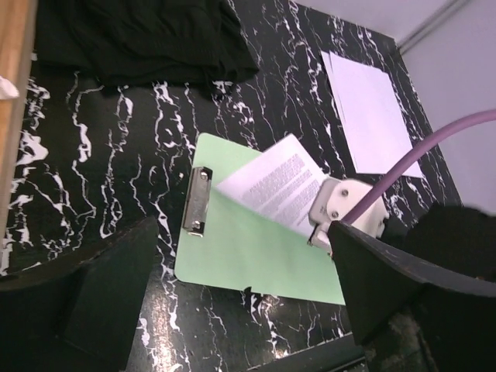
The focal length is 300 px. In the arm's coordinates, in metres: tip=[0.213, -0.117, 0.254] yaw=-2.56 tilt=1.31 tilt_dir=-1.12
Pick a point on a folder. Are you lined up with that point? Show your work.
Folder: pixel (248, 260)
Spot straight below the gripper: (151, 281)
Offset right in the picture ≈ 0.125 m
Offset up in the picture ≈ 0.036 m
Picture right, in the arm's axes = (cos(yaw), sin(yaw)) = (cos(-2.56), sin(-2.56)) = (-0.836, -0.549)
Picture up, in the arm's axes = (-sin(yaw), cos(yaw)) = (0.549, -0.836)
Move = offset right × picture right + offset up × picture up = 0.125 × (-0.836, -0.549) + 0.036 × (0.549, -0.836) = (-0.085, -0.099) m
New position = tip + move = (0.213, -0.117) + (-0.085, -0.099) = (0.128, -0.216) m
Length of the move = √((-0.085)² + (-0.099)²) = 0.130 m
Lined up (within 0.02 m)? 0.130 ≥ 0.02, so no
